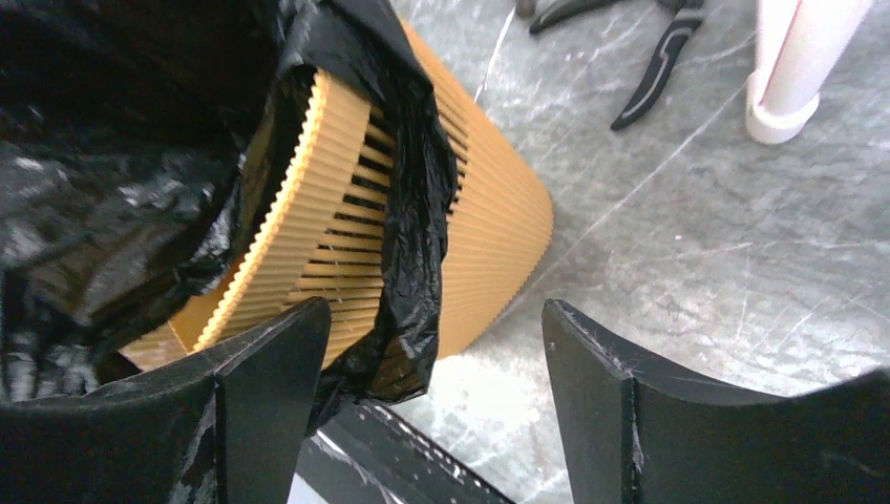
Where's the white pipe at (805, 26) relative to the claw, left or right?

Right.

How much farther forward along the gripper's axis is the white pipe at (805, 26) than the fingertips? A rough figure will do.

12 cm.

